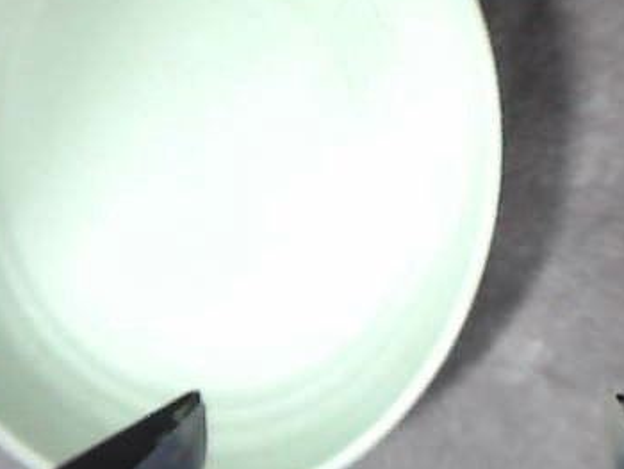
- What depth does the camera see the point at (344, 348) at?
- Close to 231 millimetres.
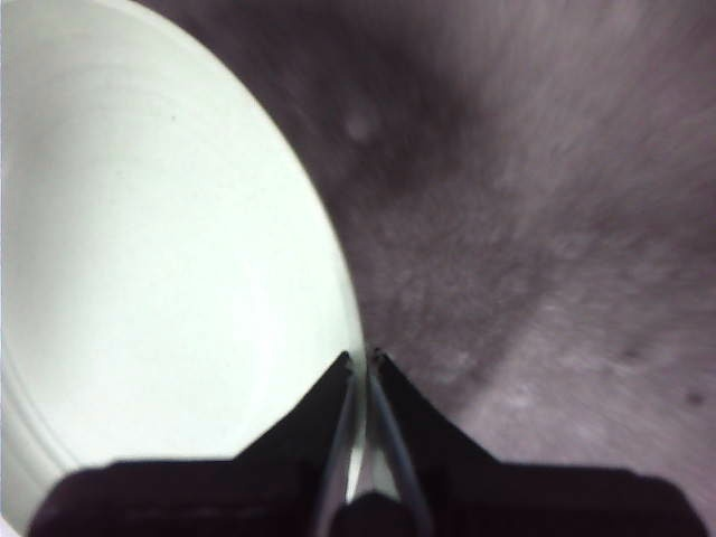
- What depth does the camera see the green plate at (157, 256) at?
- Close to 176 millimetres.
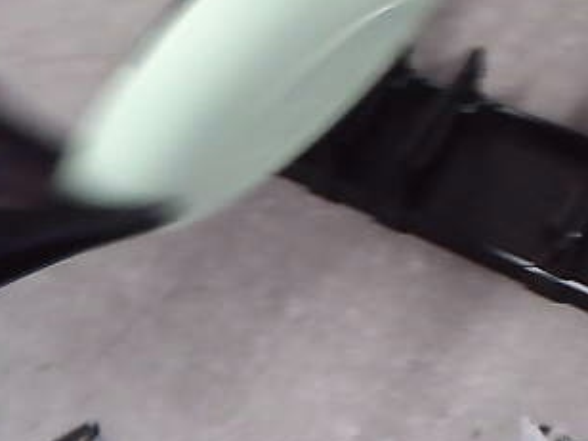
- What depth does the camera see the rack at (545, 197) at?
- Close to 567 millimetres.
